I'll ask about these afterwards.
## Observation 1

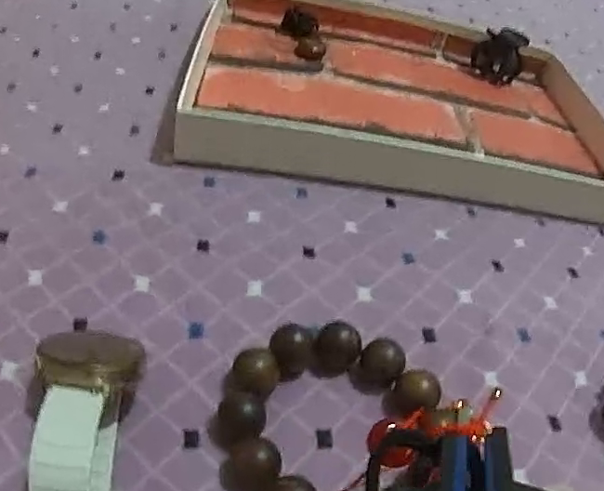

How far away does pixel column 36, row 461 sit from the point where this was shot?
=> That's 154 mm.
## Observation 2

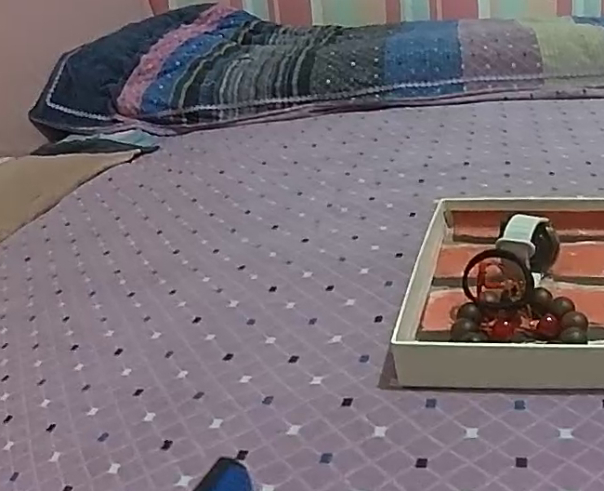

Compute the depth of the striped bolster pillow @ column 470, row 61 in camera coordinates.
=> I'd estimate 1099 mm.
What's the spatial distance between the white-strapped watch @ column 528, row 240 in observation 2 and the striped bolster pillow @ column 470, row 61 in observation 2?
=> It's about 829 mm.
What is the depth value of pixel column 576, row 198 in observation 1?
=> The depth is 350 mm.
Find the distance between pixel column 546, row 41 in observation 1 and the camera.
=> Estimated at 633 mm.
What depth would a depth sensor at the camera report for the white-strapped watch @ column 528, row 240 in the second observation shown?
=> Close to 380 mm.
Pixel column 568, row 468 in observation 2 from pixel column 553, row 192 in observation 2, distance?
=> Close to 407 mm.
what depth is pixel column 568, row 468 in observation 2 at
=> Close to 254 mm.
